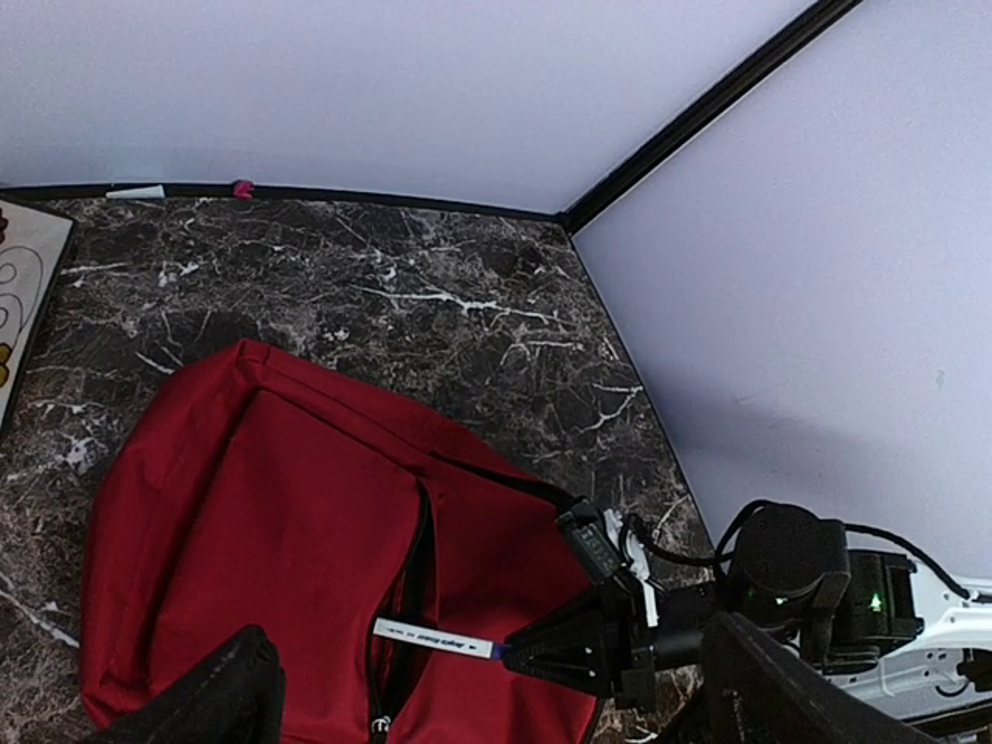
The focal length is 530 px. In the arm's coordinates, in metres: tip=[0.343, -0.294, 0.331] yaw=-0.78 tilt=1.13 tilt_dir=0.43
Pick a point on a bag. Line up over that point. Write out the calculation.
Bag: pixel (287, 496)
Spot straight below the gripper: (222, 657)
Error right in the picture ≈ 0.020 m
Error up in the picture ≈ 0.115 m
Picture right, in the arm's axes = (cos(yaw), sin(yaw)) = (cos(-0.78), sin(-0.78)) = (0.711, -0.703)
Picture up, in the arm's axes = (-sin(yaw), cos(yaw)) = (0.703, 0.711)
Move = error right × picture right + error up × picture up = 0.020 × (0.711, -0.703) + 0.115 × (0.703, 0.711) = (0.095, 0.068) m
New position = tip + move = (0.343, -0.294) + (0.095, 0.068) = (0.438, -0.226) m
Distance to move = √(0.095² + 0.068²) = 0.117 m
Lined up before moving (within 0.02 m)? 0.117 ≥ 0.02, so no
